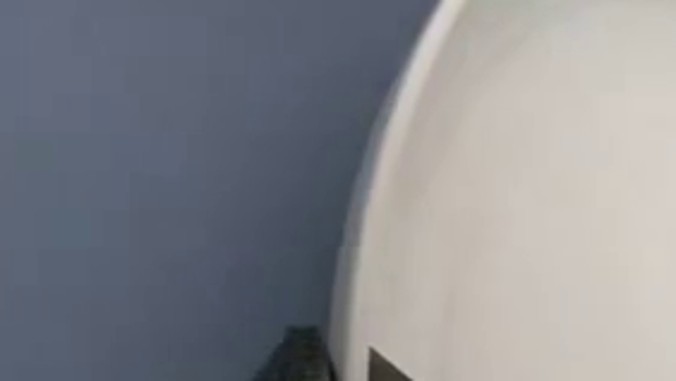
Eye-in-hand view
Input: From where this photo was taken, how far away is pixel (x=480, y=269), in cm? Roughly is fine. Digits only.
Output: 14
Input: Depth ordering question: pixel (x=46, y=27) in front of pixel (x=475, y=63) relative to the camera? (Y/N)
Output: N.
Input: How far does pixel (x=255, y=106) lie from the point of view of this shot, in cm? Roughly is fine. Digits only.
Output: 17
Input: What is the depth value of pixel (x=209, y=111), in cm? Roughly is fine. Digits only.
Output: 16
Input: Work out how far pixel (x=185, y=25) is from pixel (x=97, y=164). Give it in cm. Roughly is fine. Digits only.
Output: 4
